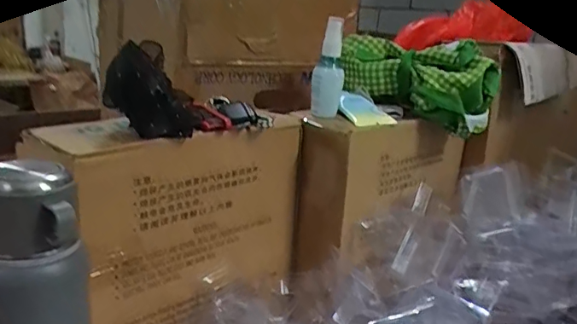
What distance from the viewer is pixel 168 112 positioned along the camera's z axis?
1.585ft

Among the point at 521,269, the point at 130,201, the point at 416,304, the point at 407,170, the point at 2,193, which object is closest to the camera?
the point at 2,193

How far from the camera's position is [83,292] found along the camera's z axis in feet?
1.376

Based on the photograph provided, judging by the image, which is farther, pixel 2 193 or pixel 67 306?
pixel 67 306

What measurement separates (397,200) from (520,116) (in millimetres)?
254

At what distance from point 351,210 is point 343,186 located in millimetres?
35

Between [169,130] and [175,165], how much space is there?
0.125 feet

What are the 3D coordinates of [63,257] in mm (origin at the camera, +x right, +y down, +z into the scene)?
(-163, 69, 377)

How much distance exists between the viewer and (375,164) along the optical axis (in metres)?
0.647

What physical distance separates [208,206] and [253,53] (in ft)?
1.094

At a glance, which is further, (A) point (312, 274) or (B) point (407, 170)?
(B) point (407, 170)

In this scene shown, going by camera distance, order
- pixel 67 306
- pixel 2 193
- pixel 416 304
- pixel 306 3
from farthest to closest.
pixel 306 3
pixel 416 304
pixel 67 306
pixel 2 193

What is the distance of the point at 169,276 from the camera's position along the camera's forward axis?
1.780 feet

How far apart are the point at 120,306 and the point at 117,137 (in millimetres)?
168

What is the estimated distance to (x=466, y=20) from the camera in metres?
0.814

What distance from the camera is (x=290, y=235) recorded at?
0.662 meters

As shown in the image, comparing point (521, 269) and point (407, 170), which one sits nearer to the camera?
point (521, 269)

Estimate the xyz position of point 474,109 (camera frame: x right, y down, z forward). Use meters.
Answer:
(0.239, -0.068, 0.672)

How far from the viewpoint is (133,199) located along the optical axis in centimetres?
49.3

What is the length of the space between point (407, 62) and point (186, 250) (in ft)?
1.265

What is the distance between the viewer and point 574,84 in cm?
84.1

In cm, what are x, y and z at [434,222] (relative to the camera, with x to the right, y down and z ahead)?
(18.6, 7.8, 66.7)

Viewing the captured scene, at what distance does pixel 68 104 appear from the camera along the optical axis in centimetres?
274.1
